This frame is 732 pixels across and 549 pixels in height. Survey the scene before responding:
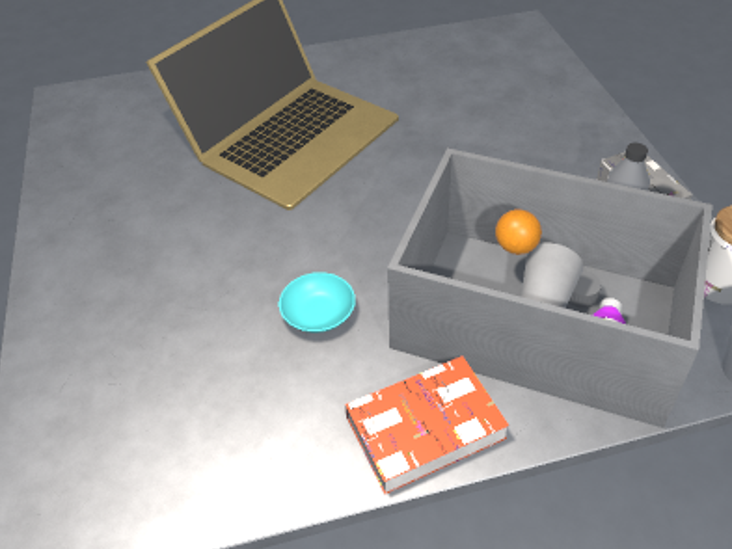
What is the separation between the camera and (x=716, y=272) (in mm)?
1078

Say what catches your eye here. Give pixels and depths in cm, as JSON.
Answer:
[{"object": "laptop", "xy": [263, 105], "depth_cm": 145.1}, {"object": "book", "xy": [425, 423], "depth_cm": 96.7}, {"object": "bowl", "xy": [317, 302], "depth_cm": 114.5}]

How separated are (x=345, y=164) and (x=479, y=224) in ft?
0.99

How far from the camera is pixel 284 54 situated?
147.0 cm

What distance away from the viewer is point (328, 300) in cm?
114.7

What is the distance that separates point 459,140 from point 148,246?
594mm

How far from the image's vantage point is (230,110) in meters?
1.40

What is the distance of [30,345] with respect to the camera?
1.12 m

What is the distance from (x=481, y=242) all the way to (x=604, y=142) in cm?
36.5

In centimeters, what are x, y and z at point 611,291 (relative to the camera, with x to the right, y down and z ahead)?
(37.4, 2.5, 113.9)

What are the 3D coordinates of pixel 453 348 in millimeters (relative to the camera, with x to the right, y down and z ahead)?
(120, 101, 1032)

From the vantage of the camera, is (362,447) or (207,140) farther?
(207,140)

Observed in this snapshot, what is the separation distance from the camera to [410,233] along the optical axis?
1.00m

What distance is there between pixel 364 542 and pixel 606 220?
840mm

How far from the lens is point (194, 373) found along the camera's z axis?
3.520 ft

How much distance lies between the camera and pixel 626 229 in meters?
1.09
